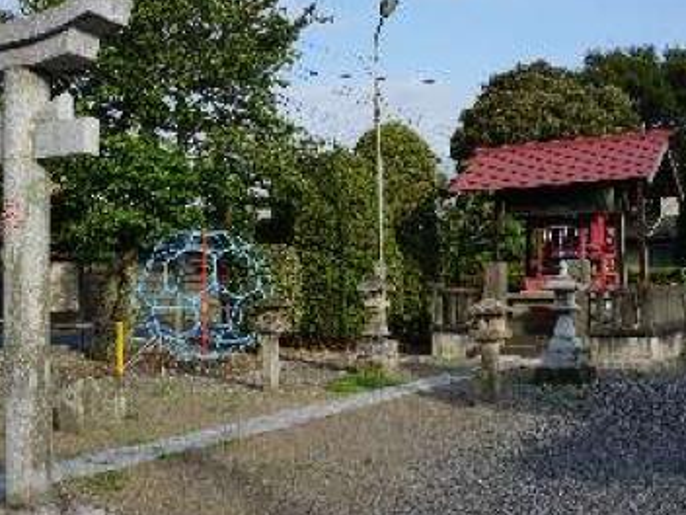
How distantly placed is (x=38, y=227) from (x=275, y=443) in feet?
14.0

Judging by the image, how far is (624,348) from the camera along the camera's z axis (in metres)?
16.7

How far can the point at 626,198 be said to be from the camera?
63.3 feet

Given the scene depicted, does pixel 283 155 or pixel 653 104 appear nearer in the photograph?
pixel 283 155

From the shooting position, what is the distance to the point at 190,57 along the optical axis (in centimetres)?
1569

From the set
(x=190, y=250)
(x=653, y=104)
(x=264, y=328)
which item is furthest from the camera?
(x=653, y=104)

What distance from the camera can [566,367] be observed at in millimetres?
13650

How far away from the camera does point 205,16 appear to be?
15.9 metres

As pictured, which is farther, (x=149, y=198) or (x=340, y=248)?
(x=340, y=248)

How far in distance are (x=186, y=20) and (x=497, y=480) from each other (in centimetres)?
1096

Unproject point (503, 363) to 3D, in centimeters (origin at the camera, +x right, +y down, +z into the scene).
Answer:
(289, 191, 1626)

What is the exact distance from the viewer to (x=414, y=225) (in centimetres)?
2130

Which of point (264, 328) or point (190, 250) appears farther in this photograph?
point (190, 250)

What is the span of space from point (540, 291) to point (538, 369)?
5860mm

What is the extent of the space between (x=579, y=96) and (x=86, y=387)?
28.2 metres

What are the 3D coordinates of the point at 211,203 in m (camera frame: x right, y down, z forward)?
(-2.48, -1.01, 16.92)

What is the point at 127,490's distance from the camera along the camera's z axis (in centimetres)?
749

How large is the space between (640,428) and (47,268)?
6.83m

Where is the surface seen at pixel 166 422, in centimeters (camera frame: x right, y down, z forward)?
(-212, 197, 1076)

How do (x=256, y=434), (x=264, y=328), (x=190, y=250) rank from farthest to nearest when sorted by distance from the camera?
1. (x=190, y=250)
2. (x=264, y=328)
3. (x=256, y=434)

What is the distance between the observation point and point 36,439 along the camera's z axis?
604cm

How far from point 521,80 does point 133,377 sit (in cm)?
2591

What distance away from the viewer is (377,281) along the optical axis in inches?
586
